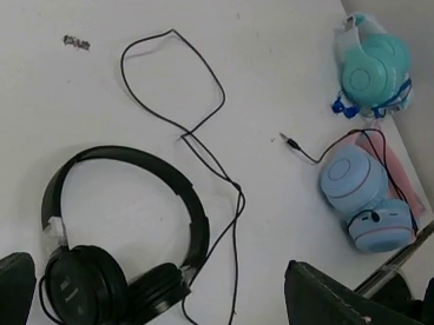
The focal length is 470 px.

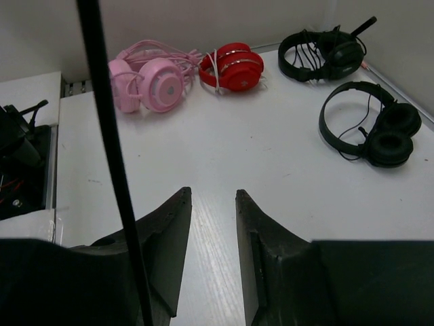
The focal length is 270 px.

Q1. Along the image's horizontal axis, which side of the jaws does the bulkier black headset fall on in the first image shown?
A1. left

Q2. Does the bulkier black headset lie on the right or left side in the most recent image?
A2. right

